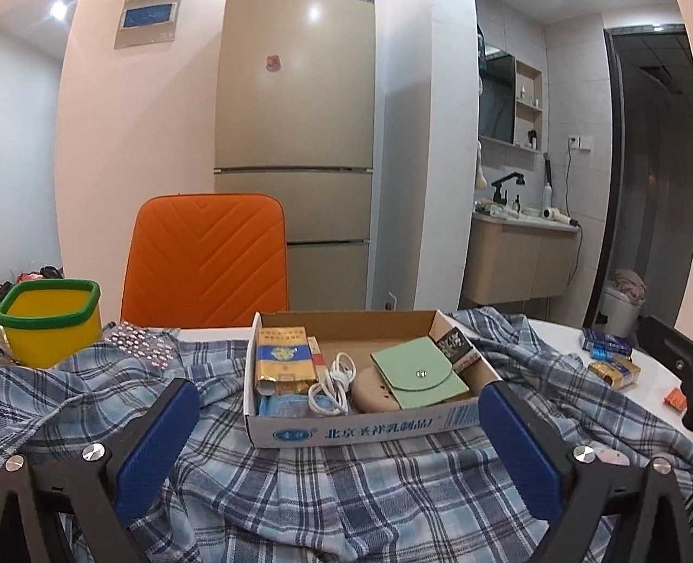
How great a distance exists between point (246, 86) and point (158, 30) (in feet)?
2.753

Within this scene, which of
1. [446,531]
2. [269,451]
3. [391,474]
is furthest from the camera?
[269,451]

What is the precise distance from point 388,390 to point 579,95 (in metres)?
2.259

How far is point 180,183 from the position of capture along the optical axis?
52.66 inches

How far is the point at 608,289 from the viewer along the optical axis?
179.1 centimetres

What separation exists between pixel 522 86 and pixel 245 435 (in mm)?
2252

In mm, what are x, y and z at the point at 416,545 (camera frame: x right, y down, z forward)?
(47, 170, 161)

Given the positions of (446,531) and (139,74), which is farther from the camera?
(139,74)

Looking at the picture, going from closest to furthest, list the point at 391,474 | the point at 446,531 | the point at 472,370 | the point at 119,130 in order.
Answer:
the point at 446,531 < the point at 391,474 < the point at 472,370 < the point at 119,130

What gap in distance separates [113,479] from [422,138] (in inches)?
53.31

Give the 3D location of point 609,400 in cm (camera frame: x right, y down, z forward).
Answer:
(28.6, 12.7, 25.9)

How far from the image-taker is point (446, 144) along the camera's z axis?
118.6cm

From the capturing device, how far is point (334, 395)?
274 millimetres

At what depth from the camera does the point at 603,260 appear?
155.0 centimetres

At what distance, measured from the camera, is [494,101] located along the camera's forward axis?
62.17 inches

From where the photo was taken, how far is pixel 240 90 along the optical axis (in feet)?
2.826

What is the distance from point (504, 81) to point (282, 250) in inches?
70.90

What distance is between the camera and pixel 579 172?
1.614 meters

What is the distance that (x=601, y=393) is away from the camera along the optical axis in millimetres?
268

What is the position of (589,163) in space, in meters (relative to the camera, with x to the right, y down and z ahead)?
(1.486, -0.722, 1.529)

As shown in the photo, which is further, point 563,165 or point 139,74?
point 563,165

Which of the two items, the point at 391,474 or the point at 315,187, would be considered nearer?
the point at 391,474

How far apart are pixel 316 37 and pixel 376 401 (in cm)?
107.6
